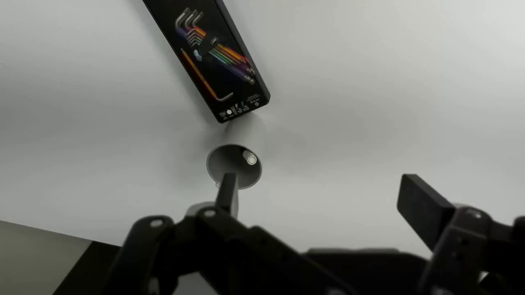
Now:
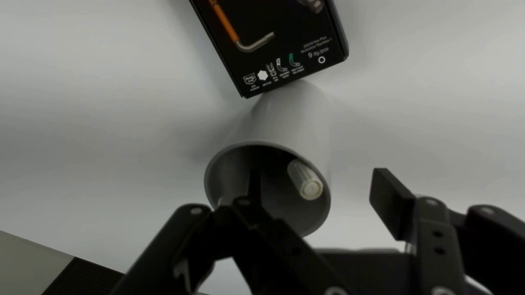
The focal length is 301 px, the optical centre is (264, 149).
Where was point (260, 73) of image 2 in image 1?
[227, 110]
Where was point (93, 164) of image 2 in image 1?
[122, 168]
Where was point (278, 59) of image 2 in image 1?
[236, 104]
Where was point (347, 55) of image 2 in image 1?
[268, 101]
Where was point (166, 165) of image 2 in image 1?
[172, 165]
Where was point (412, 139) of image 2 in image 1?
[309, 139]
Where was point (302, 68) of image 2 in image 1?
[248, 108]
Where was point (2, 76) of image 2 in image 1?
[64, 116]
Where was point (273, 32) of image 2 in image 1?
[232, 92]
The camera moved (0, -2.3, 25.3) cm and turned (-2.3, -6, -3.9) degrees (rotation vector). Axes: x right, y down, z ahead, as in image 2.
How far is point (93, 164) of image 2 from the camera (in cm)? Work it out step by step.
Match in image 1: (122, 168)
Lens distortion: small
Corrected for the turn = (122, 168) rotated by (2.3, 6, 3.9) degrees = (158, 147)
Disparity in x = 158 − 93 = 65 px
Pixels from centre = 158 − 264 = -106 px
Depth = (focal length × move right − pixels from centre × move ahead) / disparity = (301 × 0 − (-106) × 25.3) / 65 = (0 − (-2681.8)) / 65 = 2681.8 / 65 = 41.3 cm
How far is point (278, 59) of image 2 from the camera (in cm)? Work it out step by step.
Match in image 1: (236, 104)
Lens distortion: small
Corrected for the turn = (236, 104) rotated by (2.3, 6, 3.9) degrees = (271, 91)
Disparity in y = 91 − 59 = 32 px
Pixels from centre = 91 − 149 = -58 px
Depth = (focal length × move down − pixels from centre × move ahead) / disparity = (301 × (-2.3) − (-58) × 25.3) / 32 = (-692.3 − (-1467.4)) / 32 = 775.1 / 32 = 24.2 cm
